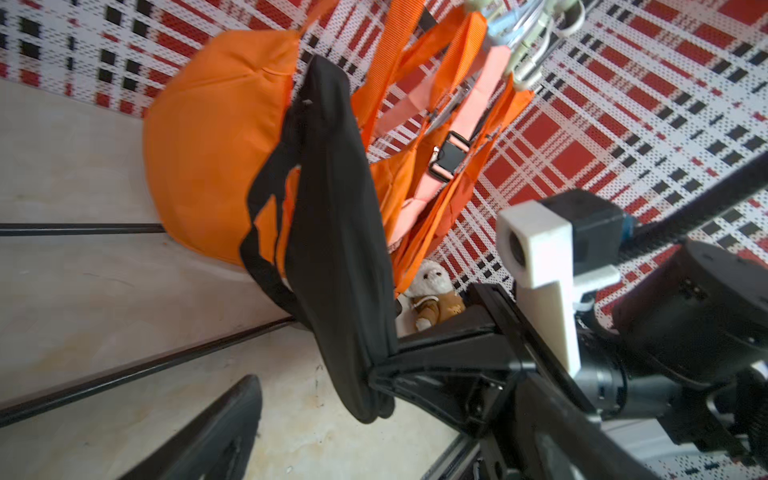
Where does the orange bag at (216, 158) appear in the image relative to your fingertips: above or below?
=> In the image, the orange bag at (216, 158) is above the fingertips.
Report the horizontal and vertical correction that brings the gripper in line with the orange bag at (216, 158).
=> Move 14.1 centimeters to the left and 4.2 centimeters up.
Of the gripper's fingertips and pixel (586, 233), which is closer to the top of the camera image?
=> Pixel (586, 233) is closer to the top edge than the gripper's fingertips.
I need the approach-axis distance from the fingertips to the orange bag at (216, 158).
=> That'd be 16.3 centimeters.
